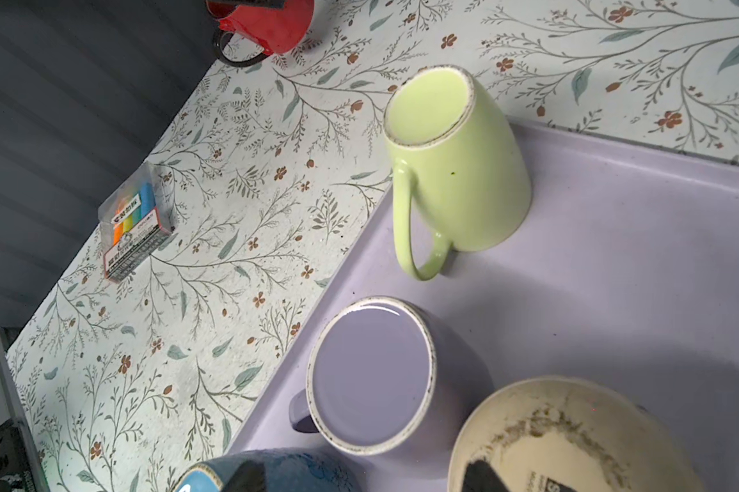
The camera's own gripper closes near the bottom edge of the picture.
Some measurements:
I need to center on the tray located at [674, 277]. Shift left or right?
In the photo, the tray located at [674, 277] is found to the right of the gripper.

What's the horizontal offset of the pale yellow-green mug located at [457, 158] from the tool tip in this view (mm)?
The lateral move that lines the hand up with the pale yellow-green mug located at [457, 158] is 55 mm to the right.

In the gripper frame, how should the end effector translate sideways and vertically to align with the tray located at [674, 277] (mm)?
In the gripper's frame, pointing the fingers straight at the tray located at [674, 277] calls for a shift of 178 mm to the right and 41 mm down.

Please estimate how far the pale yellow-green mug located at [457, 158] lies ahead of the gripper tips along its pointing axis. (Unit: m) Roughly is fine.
Ignoring sideways offset, the pale yellow-green mug located at [457, 158] is ahead of the fingertips along the gripper's pointing direction by 0.17 m.

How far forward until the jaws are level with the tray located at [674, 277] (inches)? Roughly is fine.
Ignoring sideways offset, the tray located at [674, 277] is ahead of the fingertips along the gripper's pointing direction by 6 in.

